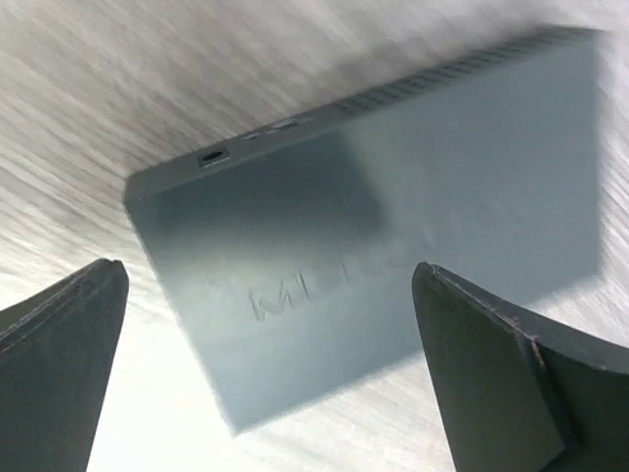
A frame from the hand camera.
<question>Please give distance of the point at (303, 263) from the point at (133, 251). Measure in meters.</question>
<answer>0.060</answer>
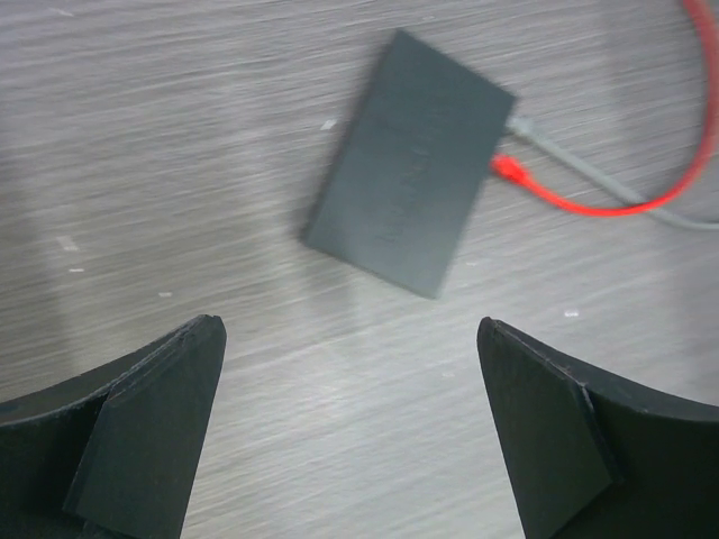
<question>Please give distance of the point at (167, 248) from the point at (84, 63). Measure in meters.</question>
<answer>0.128</answer>
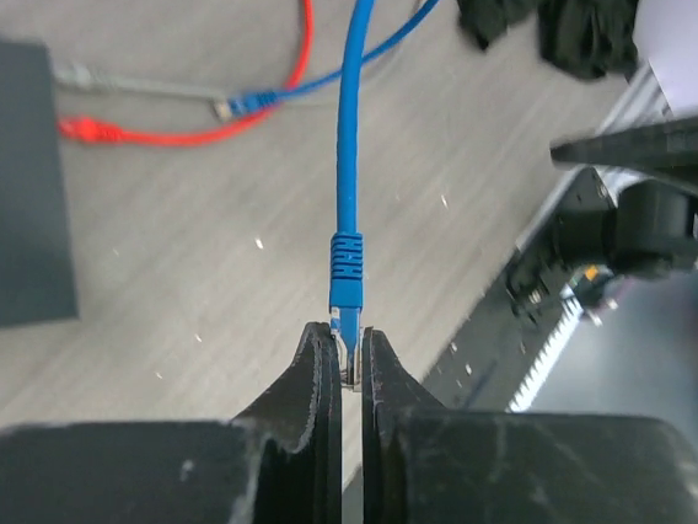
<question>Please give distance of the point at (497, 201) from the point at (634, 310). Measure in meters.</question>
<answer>0.276</answer>
